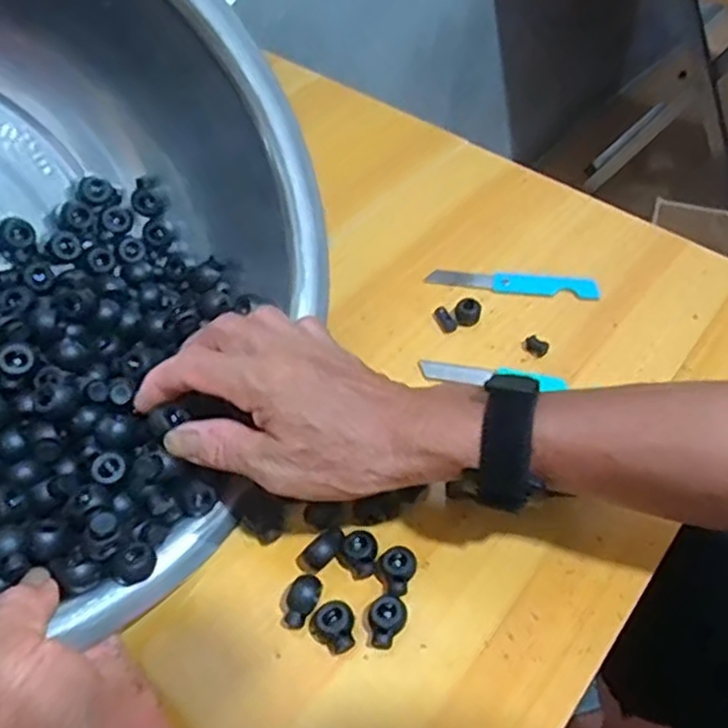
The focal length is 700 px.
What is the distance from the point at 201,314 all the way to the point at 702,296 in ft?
1.046

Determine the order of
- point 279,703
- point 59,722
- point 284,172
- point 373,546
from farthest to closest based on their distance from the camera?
1. point 284,172
2. point 373,546
3. point 279,703
4. point 59,722

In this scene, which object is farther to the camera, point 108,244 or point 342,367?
point 108,244

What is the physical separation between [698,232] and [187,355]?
79.4 centimetres

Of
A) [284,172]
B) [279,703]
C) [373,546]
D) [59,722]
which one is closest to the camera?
[59,722]

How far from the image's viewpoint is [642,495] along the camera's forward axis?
274 millimetres

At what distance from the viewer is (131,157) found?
409mm

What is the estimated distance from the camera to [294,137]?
1.292 ft

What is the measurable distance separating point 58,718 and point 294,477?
0.112 m

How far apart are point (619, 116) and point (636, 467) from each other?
1359 millimetres

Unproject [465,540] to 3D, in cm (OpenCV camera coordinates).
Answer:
(5.4, 9.0, 35.7)

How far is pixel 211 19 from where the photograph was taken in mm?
364

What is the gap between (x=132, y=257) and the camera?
1.407ft

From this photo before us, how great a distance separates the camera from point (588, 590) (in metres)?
0.330

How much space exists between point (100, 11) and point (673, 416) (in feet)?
1.084

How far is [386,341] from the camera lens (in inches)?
17.69

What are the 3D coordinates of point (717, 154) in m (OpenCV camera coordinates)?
(0.572, -0.340, 1.033)

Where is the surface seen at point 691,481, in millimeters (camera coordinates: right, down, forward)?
(128, 46, 255)

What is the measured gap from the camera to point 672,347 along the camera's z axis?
1.359ft

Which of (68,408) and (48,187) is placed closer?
(68,408)

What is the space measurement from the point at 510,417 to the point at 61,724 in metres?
0.191

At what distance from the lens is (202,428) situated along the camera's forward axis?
0.333 meters

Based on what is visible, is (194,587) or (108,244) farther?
(108,244)
